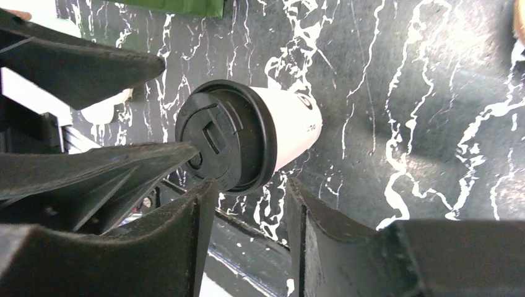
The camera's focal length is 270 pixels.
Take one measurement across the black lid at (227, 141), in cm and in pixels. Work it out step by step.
Physical size: about 8.3 cm
Edge pixels: (206, 83), (247, 192)
Apparent size = sqrt((247 - 206)^2 + (192 - 83)^2) = 116 px
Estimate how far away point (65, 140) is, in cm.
70.0
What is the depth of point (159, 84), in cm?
41.3
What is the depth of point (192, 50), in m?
0.355
